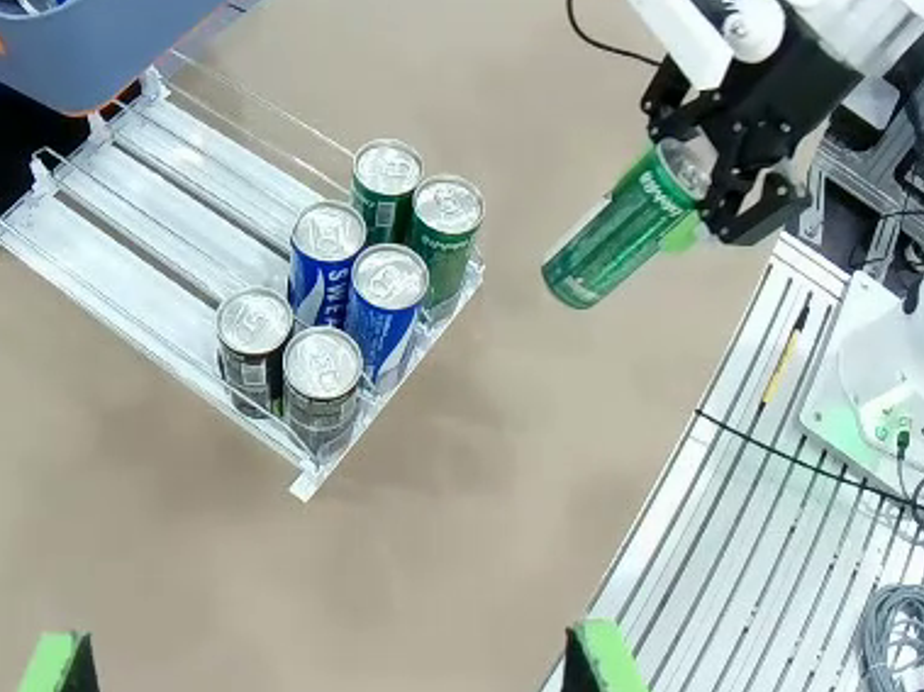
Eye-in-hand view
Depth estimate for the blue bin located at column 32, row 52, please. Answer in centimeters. 54.2 centimeters, roughly.
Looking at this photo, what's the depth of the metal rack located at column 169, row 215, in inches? Somewhere near 29.9 inches.
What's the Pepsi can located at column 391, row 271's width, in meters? That'd be about 0.049 meters.
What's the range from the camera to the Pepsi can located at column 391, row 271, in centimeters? Around 58.6 centimeters.
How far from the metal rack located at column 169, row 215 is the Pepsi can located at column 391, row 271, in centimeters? Close to 26.2 centimeters.
